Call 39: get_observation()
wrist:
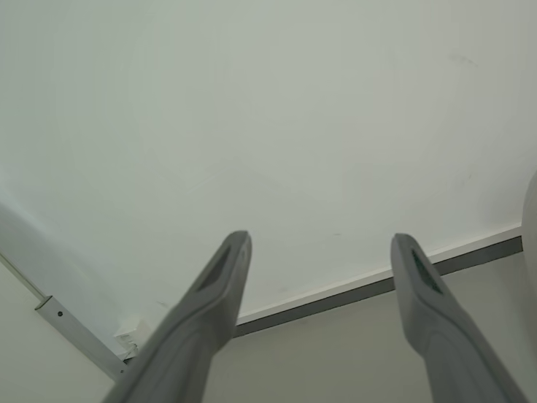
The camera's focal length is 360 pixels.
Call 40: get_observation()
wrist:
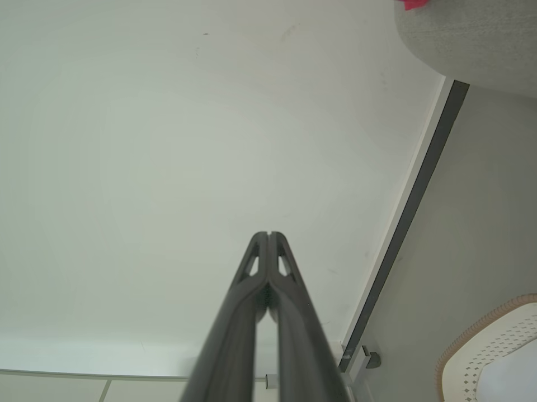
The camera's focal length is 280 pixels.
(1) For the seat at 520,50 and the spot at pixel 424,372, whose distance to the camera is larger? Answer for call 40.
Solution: The spot at pixel 424,372.
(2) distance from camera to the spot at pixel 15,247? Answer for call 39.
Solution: 106.3 cm.
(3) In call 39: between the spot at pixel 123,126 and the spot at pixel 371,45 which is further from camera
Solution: The spot at pixel 123,126.
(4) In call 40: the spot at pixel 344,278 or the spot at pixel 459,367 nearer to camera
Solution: The spot at pixel 459,367.
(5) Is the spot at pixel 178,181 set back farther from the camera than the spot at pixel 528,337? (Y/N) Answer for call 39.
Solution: Y.
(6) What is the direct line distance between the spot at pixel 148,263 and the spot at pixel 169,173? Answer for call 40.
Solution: 31.4 cm.
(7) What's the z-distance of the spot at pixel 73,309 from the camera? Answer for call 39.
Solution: 113.8 cm.
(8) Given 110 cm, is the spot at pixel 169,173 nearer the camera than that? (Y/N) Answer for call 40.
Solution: Y.
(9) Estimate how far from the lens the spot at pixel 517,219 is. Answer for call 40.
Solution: 49.0 cm.
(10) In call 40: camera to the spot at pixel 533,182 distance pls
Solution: 46.7 cm.
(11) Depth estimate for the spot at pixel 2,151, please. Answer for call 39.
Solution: 90.8 cm.
